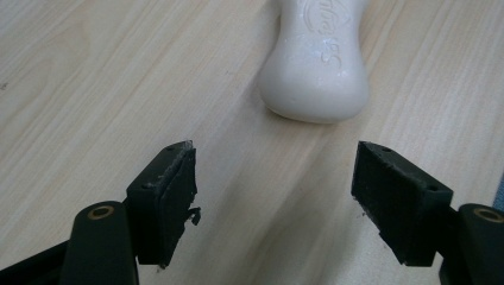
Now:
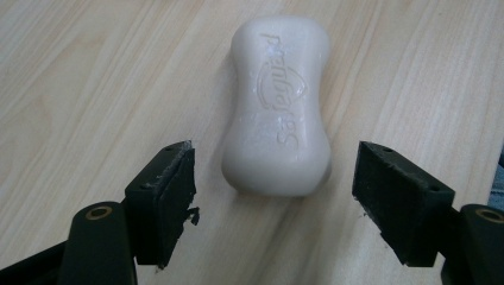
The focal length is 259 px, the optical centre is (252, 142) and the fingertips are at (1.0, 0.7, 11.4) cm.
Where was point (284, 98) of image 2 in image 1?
[329, 24]
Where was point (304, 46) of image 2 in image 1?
out of view
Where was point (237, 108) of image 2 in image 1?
[280, 34]
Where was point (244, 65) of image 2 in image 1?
out of view
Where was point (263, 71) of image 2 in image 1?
[310, 1]
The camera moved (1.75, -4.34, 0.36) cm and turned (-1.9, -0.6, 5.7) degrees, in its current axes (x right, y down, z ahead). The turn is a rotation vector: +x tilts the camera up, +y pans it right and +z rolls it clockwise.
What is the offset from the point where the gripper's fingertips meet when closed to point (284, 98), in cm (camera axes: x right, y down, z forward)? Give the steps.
Same point in image 1: (329, 24)
Lens distortion: small
Corrected for the turn = (329, 24) rotated by (1.9, 0.6, -5.7) degrees = (320, 6)
Shift in y = 6 - 98 = -92 px
Pixels from centre = 6 - 142 = -136 px
Depth = (focal length * move down - pixels from centre * move ahead) / shift = (259 * (-4.34) - (-136) * 0.36) / (-92) = (-1124.06 - (-48.96)) / (-92) = -1075.1 / (-92) = 11.7 cm
Right of the camera = (x - centre x) * depth / focal length = (284 - 252) * 11.7 / 259 = 1.4 cm
Down from the camera = (y - centre y) * depth / focal length = (98 - 142) * 11.7 / 259 = -2.0 cm
From the fingertips = (right, down, depth) - fingertips = (1.4, -2.0, 11.7) - (1.0, 0.7, 11.4) = (0.4, -2.7, 0.3) cm
If I closed now, would that point be between the fingertips? no
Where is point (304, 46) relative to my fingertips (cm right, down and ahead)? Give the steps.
Same point in image 1: out of view, so can't triangulate
Depth: about 12.1 cm
Right of the camera = (x - centre x) * depth / focal length = (304 - 252) * 12.1 / 259 = 2.4 cm
Down from the camera = (y - centre y) * depth / focal length = (46 - 142) * 12.1 / 259 = -4.5 cm
From the fingertips = (right, down, depth) - fingertips = (2.4, -4.5, 12.1) - (1.0, 0.7, 11.4) = (1.4, -5.2, 0.7) cm
If I closed now, would that point be between the fingertips? no
